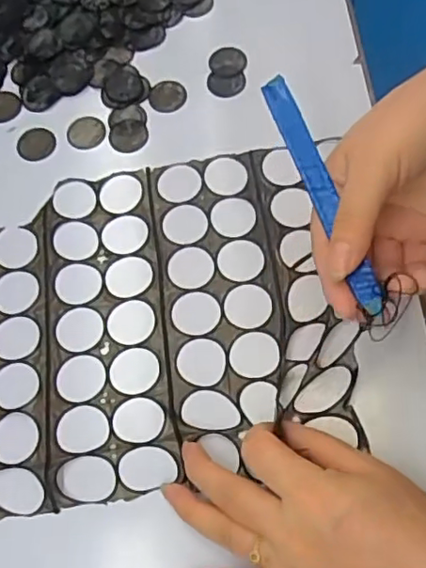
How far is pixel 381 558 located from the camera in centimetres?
25.6

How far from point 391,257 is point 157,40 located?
0.878 ft

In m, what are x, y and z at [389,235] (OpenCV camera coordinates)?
(0.099, -0.026, 0.333)

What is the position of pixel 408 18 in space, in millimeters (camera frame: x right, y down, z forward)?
(449, -599, 1423)

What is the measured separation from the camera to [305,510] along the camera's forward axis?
0.27m

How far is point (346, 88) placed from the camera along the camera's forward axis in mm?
458

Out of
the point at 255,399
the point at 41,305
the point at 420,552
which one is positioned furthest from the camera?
the point at 41,305

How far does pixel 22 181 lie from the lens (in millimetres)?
436

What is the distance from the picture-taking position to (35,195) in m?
0.43

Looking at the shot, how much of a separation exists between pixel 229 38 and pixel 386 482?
0.35m

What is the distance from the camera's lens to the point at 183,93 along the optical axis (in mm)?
457

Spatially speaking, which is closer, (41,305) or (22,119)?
(41,305)

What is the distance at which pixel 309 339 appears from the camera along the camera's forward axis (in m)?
0.36

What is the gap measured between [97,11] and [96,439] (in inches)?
13.00

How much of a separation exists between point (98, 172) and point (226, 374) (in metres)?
0.17

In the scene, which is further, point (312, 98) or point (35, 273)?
point (312, 98)

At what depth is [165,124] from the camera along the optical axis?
0.45 m

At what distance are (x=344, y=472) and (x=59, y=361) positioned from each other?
191 mm

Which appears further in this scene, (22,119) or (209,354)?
(22,119)

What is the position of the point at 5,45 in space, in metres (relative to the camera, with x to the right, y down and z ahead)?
(-0.158, -0.180, 0.490)

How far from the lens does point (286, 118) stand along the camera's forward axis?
1.111 ft

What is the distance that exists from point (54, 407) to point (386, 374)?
202 millimetres

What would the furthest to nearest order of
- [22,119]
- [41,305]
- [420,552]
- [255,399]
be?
1. [22,119]
2. [41,305]
3. [255,399]
4. [420,552]
